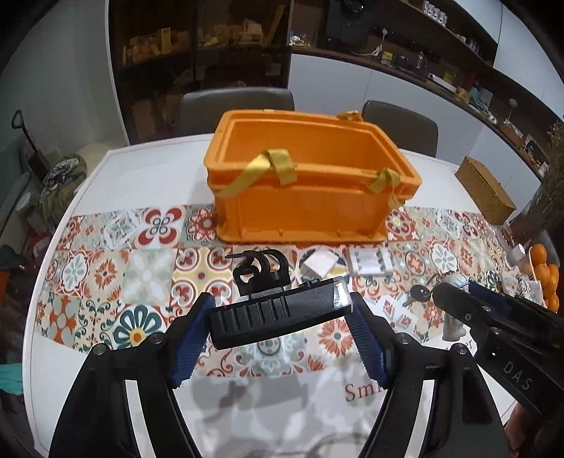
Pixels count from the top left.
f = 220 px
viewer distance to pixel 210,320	9.3 cm.
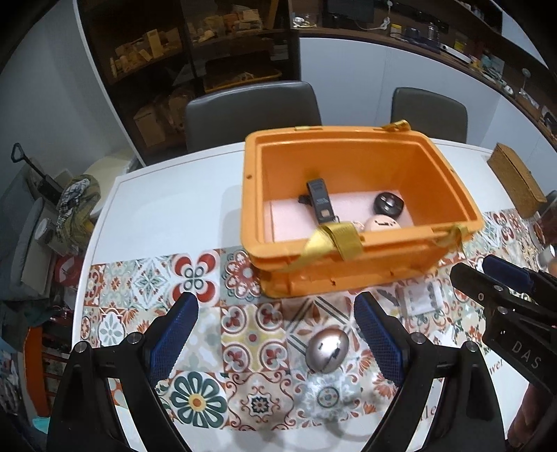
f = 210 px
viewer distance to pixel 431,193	26.6 cm.
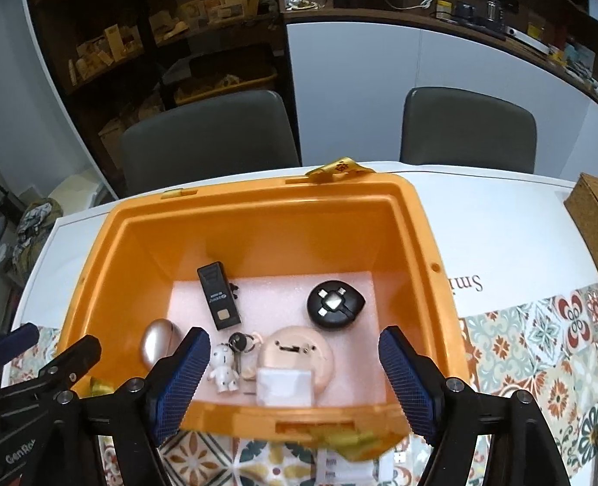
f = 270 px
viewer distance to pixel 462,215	37.2 cm.
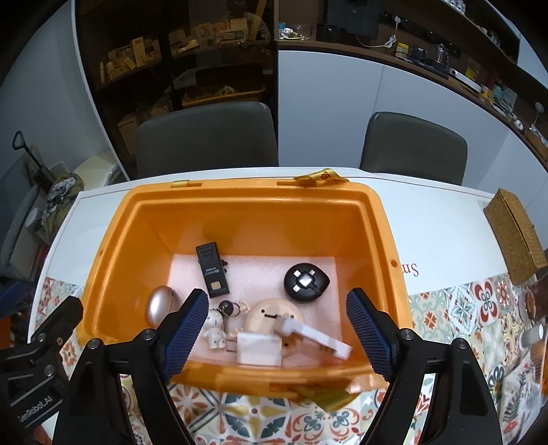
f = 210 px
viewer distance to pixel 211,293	25.7 cm.
